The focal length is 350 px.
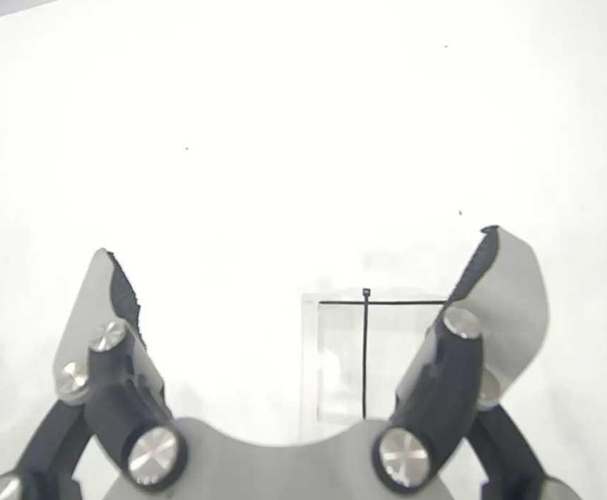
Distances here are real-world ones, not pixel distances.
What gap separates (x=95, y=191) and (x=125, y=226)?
0.060 metres

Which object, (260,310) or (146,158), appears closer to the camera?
(260,310)

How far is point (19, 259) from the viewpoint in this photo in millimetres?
337

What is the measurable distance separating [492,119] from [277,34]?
207mm

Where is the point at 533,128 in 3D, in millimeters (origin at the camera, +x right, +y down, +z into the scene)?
(166, -88, 234)

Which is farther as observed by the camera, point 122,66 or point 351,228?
point 122,66

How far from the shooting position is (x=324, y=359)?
24.6cm

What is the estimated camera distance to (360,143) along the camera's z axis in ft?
0.870

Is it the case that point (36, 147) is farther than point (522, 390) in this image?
Yes

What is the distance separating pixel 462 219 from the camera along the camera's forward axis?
0.237 meters

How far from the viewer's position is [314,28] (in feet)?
0.955

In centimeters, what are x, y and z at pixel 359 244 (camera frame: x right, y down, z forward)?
(4.5, -0.6, 25.3)

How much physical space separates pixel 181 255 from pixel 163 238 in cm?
2.7

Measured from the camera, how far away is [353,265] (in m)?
0.252

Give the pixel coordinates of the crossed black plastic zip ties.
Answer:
(365,347)

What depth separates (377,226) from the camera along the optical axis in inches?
9.90

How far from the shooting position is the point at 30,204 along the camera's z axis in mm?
345

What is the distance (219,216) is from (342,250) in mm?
114
